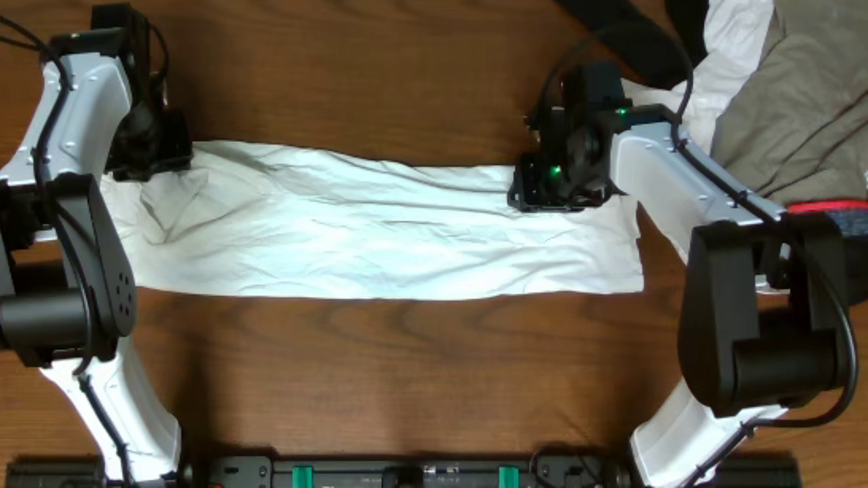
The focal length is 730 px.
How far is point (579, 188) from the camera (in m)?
0.782
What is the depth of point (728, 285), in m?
0.472
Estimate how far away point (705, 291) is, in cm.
48.2
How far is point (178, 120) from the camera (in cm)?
83.3
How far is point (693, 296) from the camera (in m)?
0.499
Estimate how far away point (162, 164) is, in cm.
82.3
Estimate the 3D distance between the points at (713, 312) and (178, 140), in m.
0.576
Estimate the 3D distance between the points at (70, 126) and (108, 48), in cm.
11.4
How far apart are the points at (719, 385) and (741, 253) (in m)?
0.088
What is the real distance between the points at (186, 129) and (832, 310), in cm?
63.7
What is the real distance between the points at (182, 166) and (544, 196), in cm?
41.7
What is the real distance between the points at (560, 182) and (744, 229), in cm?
31.2
